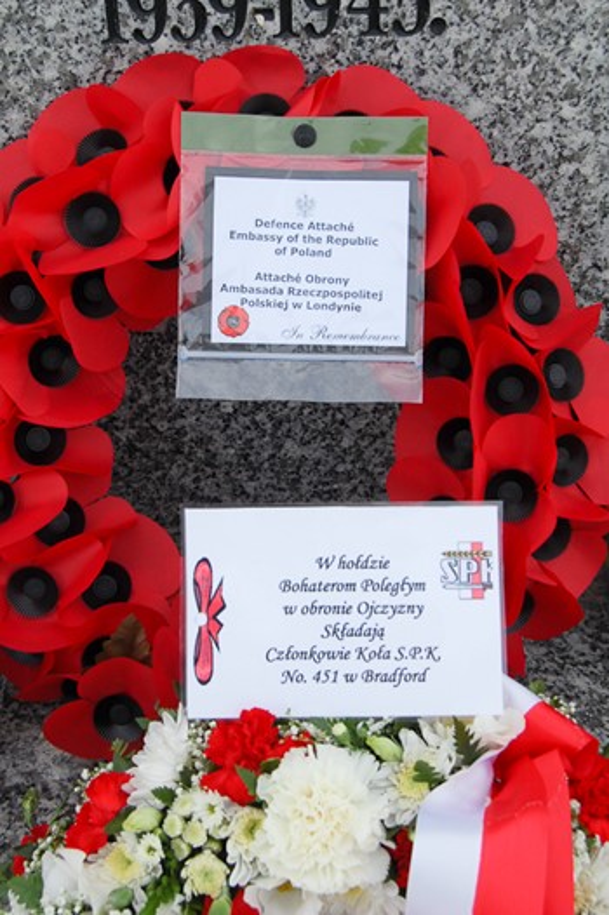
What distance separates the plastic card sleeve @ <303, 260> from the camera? Around 1.152 meters
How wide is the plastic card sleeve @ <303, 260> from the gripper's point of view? Around 0.158 meters
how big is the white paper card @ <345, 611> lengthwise Around 0.189 meters
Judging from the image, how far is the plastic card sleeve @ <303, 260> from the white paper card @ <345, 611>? Around 0.248 meters
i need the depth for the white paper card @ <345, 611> Around 1.043 meters
